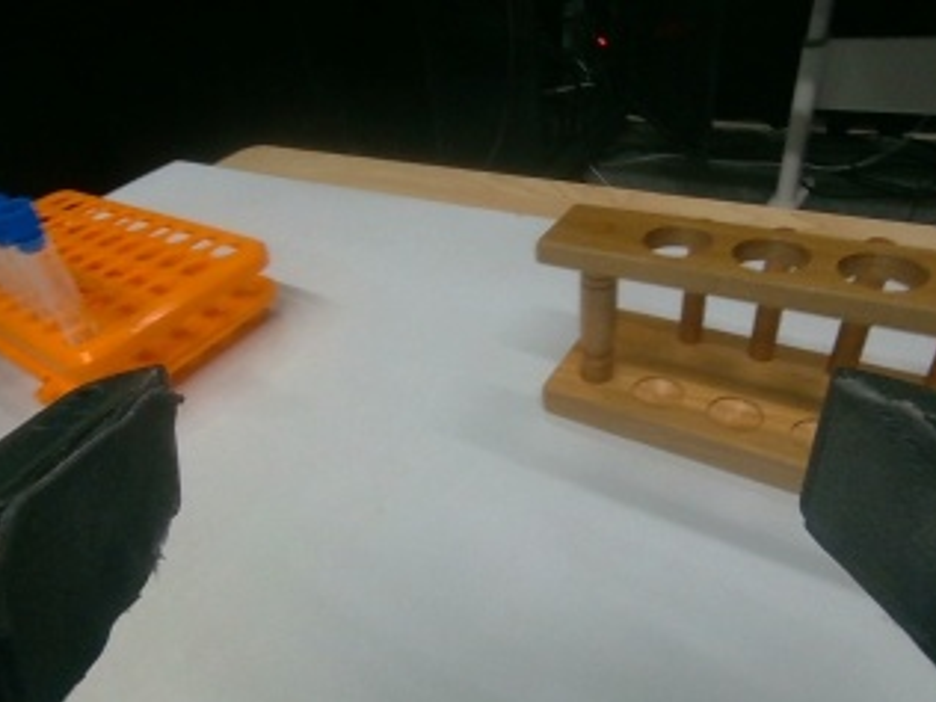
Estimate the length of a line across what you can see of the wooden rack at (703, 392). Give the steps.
True span ≈ 9.0 cm
Edges: (778, 485), (806, 235)
Span in pixels = √((806 − 778)² + (485 − 235)²) = 252 px
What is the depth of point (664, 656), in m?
0.195
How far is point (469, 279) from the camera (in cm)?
38.5
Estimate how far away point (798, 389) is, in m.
0.252
